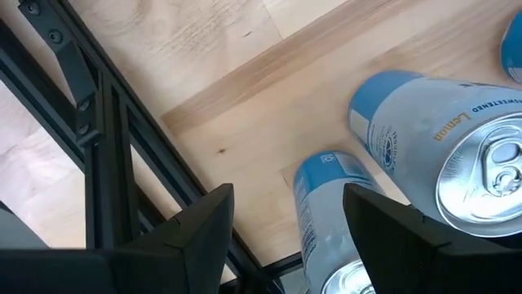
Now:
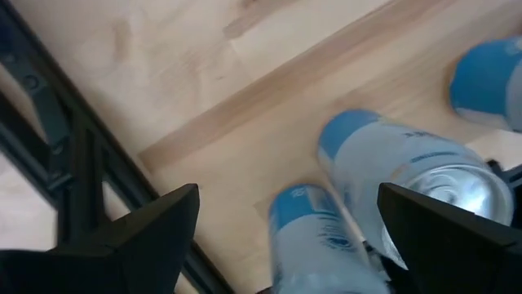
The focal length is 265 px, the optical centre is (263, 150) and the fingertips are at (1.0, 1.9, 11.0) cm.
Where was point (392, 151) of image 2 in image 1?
[447, 102]
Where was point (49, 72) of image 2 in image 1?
[73, 26]
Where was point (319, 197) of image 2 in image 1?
[349, 162]
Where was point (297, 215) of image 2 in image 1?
[327, 178]
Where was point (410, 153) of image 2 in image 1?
[471, 102]
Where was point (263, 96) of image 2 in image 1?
[294, 55]
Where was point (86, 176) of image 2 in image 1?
[113, 133]
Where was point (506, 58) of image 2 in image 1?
out of view
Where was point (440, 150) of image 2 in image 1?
[507, 98]
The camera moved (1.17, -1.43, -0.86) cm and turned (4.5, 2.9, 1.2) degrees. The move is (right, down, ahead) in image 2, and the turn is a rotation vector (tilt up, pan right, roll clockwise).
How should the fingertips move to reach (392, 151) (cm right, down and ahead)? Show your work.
In image 1: (447, 102)
Lens distortion: small
With the camera's turn undone = (447, 102) rotated by (-4.5, -2.9, -1.2) degrees = (425, 121)
Disparity in x = 425 - 392 = 33 px
Pixels from centre = 425 - 263 = 162 px
Depth = (focal length × move right - pixels from centre × move ahead) / disparity = (265 × 1.17 - 162 × (-0.86)) / 33 = (310.05 - (-139.32)) / 33 = 449.37 / 33 = 13.6 cm
Right of the camera = (x - centre x) × depth / focal length = (392 - 263) × 13.6 / 265 = 6.6 cm
Down from the camera = (y - centre y) × depth / focal length = (151 - 150) × 13.6 / 265 = 0.1 cm
From the fingertips = (right, down, depth) - fingertips = (6.6, 0.1, 13.6) - (1.0, 1.9, 11.0) = (5.6, -1.8, 2.6) cm
Between the fingers? no
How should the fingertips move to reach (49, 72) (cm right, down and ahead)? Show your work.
In image 1: (73, 26)
Lens distortion: small
With the camera's turn undone = (73, 26) rotated by (-4.5, -2.9, -1.2) degrees = (56, 50)
Disparity in y = 50 - 72 = -22 px
Pixels from centre = 50 - 150 = -100 px
Depth = (focal length × move down - pixels from centre × move ahead) / disparity = (265 × (-1.43) - (-100) × (-0.86)) / (-22) = (-378.95 - 86) / (-22) = -464.95 / (-22) = 21.1 cm
Right of the camera ≈ -17.3 cm
Down from the camera ≈ -6.3 cm
From the fingertips = (right, down, depth) - fingertips = (-17.3, -6.3, 21.1) - (1.0, 1.9, 11.0) = (-18.3, -8.2, 10.1) cm
Between the fingers? no
